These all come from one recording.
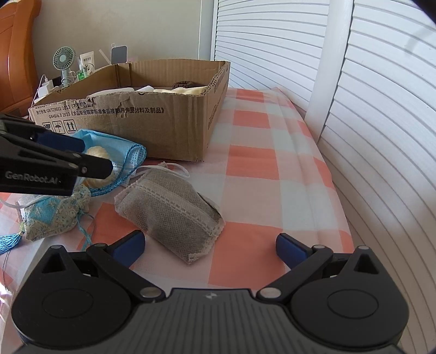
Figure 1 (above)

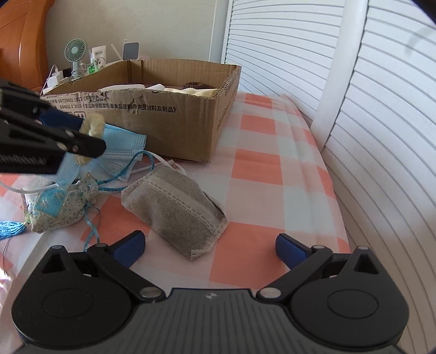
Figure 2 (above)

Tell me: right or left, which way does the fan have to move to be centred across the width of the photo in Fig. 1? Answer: right
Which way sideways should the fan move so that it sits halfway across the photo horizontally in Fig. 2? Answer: right
